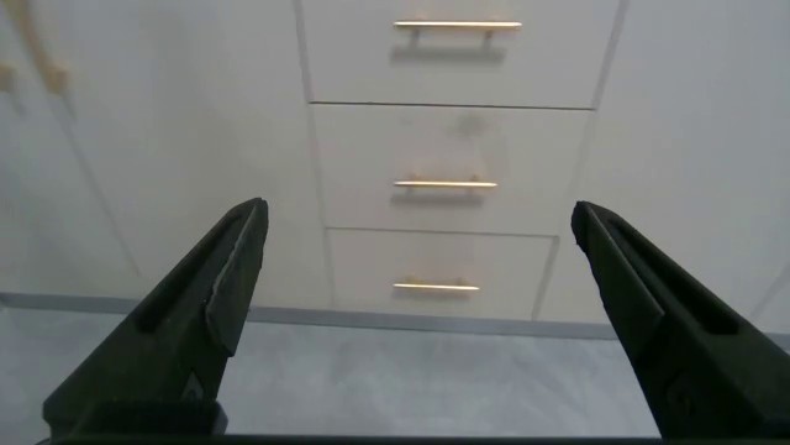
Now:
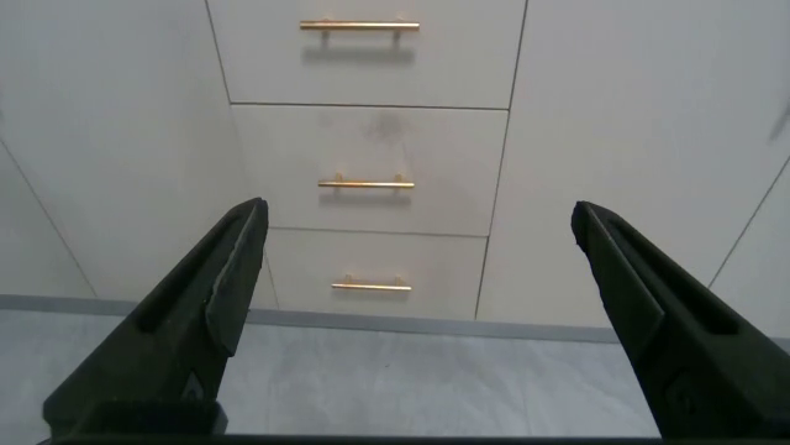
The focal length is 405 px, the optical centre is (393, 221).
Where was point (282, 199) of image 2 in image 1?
[350, 199]
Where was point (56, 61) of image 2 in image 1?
[138, 59]
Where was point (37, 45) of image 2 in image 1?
[121, 43]
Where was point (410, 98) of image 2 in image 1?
[495, 98]
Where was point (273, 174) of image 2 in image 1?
[345, 174]
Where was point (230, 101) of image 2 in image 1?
[309, 101]
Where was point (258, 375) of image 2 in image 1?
[316, 375]
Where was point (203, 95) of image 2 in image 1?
[283, 94]
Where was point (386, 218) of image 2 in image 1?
[455, 218]
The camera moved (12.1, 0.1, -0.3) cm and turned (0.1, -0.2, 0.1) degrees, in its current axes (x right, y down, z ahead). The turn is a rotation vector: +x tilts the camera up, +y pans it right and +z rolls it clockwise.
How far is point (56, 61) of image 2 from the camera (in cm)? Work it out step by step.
In image 1: (138, 59)
Lens distortion: small
Corrected for the turn = (138, 59) rotated by (-0.1, 0.2, -0.1) degrees = (140, 61)
Shift in x = 140 - 56 = 84 px
Pixels from centre = 140 - 393 = -253 px
Depth = (focal length * move right - pixels from centre * move ahead) / shift = (405 * 12.1 - (-253) * (-0.3)) / 84 = (4900.5 - 75.9) / 84 = 4824.6 / 84 = 57.4 cm
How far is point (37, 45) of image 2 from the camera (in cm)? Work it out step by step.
In image 1: (121, 43)
Lens distortion: small
Corrected for the turn = (121, 43) rotated by (-0.1, 0.2, -0.1) degrees = (123, 45)
Shift in x = 123 - 37 = 86 px
Pixels from centre = 123 - 393 = -270 px
Depth = (focal length * move right - pixels from centre * move ahead) / shift = (405 * 12.1 - (-270) * (-0.3)) / 86 = (4900.5 - 81) / 86 = 4819.5 / 86 = 56.0 cm
